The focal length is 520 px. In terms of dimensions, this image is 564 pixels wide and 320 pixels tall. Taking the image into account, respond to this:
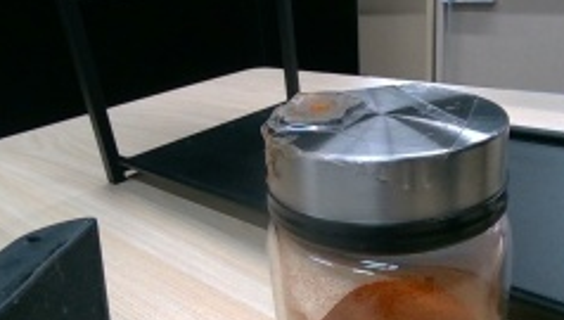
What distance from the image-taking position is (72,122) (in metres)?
0.67

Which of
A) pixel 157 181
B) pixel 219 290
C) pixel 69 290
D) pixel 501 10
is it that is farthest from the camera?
pixel 501 10

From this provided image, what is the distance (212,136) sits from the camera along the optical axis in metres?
0.52

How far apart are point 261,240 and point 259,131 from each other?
0.661 feet

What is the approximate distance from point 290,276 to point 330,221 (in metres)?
0.02

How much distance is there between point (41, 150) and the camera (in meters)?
0.57

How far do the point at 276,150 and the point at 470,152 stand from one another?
1.70 inches

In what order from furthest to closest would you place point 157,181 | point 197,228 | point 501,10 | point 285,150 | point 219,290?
point 501,10 > point 157,181 > point 197,228 > point 219,290 > point 285,150

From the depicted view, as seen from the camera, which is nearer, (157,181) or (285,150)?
(285,150)

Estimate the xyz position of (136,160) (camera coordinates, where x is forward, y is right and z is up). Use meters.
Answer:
(0.463, -0.128, -0.001)

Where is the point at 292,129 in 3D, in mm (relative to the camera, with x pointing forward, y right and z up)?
(125, 3, 7)

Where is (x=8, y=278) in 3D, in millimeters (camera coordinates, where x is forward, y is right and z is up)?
(72, -38, -16)

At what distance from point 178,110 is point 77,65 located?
0.24 meters

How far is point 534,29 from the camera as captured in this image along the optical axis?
156.4 cm

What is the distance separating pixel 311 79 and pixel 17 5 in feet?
3.09

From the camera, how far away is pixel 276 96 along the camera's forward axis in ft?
2.23

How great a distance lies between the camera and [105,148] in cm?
44.7

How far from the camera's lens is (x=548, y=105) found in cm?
54.3

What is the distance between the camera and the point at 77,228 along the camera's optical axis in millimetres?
88

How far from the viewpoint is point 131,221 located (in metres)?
0.39

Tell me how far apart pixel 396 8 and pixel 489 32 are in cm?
34.9

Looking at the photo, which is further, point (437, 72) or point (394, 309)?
point (437, 72)

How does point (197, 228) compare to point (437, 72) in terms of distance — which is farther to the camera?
point (437, 72)
